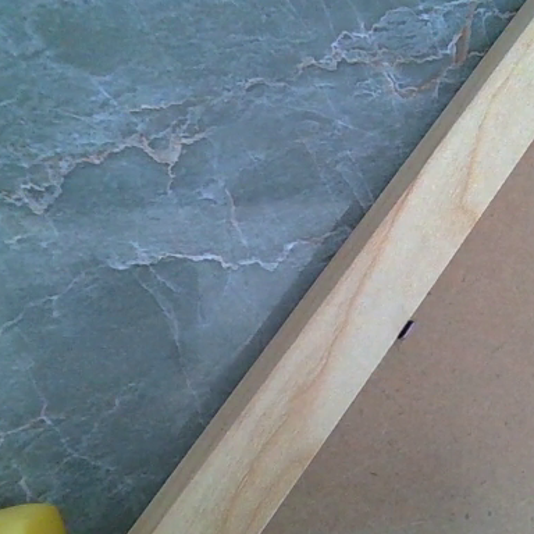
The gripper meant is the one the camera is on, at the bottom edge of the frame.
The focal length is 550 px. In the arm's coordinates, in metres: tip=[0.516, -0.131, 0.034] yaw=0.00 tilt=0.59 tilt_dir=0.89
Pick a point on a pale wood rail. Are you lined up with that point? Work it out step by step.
Pale wood rail: pixel (341, 341)
Going straight down, the gripper lands at: (295, 504)
Error right in the picture ≈ 0.008 m
Error up in the picture ≈ 0.033 m
Picture right, in the arm's axes = (cos(yaw), sin(yaw)) = (cos(0.00), sin(0.00)) = (1.000, 0.000)
Picture up, in the arm's axes = (-sin(yaw), cos(yaw)) = (0.000, 1.000)
Move = error right · picture right + error up · picture up = 0.008 · (1.000, 0.000) + 0.033 · (0.000, 1.000) = (0.008, 0.033) m
New position = tip + move = (0.516, -0.131) + (0.008, 0.033) = (0.524, -0.098) m
Length of the move = √(0.008² + 0.033²) = 0.034 m
Lined up (within 0.02 m)? 0.034 ≥ 0.02, so no
